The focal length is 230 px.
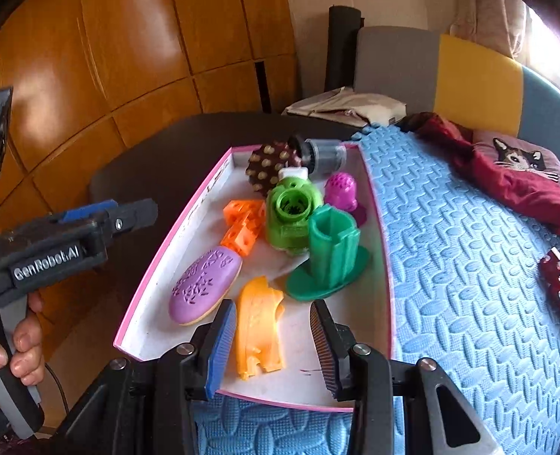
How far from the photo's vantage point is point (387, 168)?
11.64 inches

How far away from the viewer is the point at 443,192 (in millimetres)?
250

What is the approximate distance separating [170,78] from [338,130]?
755 mm

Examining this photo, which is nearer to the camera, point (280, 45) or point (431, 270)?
point (431, 270)

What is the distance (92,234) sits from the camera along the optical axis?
0.076m

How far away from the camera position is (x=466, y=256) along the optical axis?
17.7 cm

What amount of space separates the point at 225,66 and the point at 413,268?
113.0 centimetres

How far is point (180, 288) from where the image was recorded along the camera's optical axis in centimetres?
15.6

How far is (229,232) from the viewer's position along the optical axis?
20.5 cm

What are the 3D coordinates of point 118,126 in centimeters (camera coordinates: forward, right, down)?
(64.0, -59.1, -39.0)

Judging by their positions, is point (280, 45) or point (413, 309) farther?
point (280, 45)

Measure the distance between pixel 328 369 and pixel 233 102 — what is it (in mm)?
1189

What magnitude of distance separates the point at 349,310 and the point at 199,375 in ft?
0.410

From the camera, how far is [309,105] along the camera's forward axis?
2.248ft

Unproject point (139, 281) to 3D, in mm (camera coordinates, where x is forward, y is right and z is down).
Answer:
(213, -154, 57)

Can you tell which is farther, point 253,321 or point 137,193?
point 137,193

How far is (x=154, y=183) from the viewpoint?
0.390 metres

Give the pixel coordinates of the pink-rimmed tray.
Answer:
[154,281]
